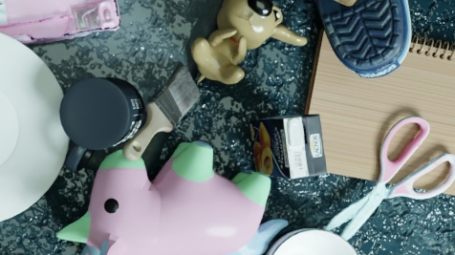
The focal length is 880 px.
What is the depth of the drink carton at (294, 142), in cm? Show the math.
Edge pixels: (252, 149), (323, 149)
Real span across the line of sight ≈ 7.5 cm
Span in pixels = 323 - 252 = 71 px
Distance from the camera = focal length × real span / span in pixels = 880 × 7.5 / 71 = 93.0 cm
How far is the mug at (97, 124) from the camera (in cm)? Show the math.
Edge pixels: (76, 82), (76, 171)
Real span across the line of sight ≈ 9.1 cm
Span in pixels = 171 - 82 = 89 px
Distance from the camera = focal length × real span / span in pixels = 880 × 9.1 / 89 = 90.0 cm
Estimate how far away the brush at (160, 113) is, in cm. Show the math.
Edge pixels: (193, 78), (127, 158)
Real span across the line of sight ≈ 10.7 cm
Span in pixels = √((193 - 127)² + (158 - 78)²) = 104 px
Distance from the camera = focal length × real span / span in pixels = 880 × 10.7 / 104 = 90.5 cm
